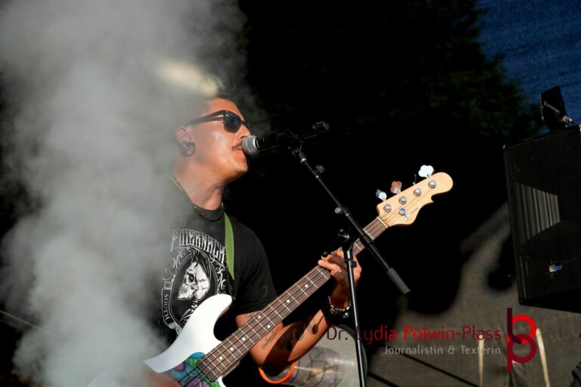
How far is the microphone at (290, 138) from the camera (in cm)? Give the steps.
Opposite edges: (241, 148), (328, 130)
Physical size across the view ≈ 22.4 cm
Apparent size = √((328 − 241)² + (148 − 130)²) = 89 px
Focal length ≈ 2490 px
Depth = focal length × physical size ÷ apparent size = 2490 × 22.4 ÷ 89 = 626.7 cm
